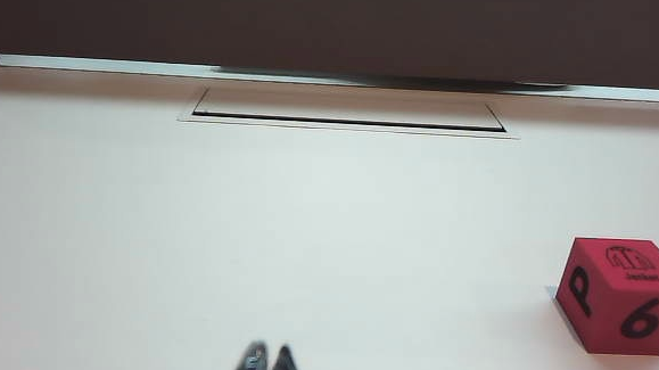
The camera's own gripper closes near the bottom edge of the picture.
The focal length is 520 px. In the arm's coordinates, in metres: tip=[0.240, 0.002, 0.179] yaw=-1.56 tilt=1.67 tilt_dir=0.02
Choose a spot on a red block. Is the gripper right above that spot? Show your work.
Red block: at (616, 293)
Where the gripper would land: below the picture
Gap right in the picture ≈ 0.179 m
Gap up in the picture ≈ 0.171 m
Picture right, in the arm's axes = (cos(yaw), sin(yaw)) = (cos(-1.56), sin(-1.56)) = (0.011, -1.000)
Picture up, in the arm's axes = (-sin(yaw), cos(yaw)) = (1.000, 0.011)
Move = gap right × picture right + gap up × picture up = 0.179 × (0.011, -1.000) + 0.171 × (1.000, 0.011) = (0.173, -0.177) m
New position = tip + move = (0.240, 0.002) + (0.173, -0.177) = (0.413, -0.175) m
Length of the move = √(0.173² + (-0.177)²) = 0.248 m
Lined up (within 0.02 m)? 0.248 ≥ 0.02, so no
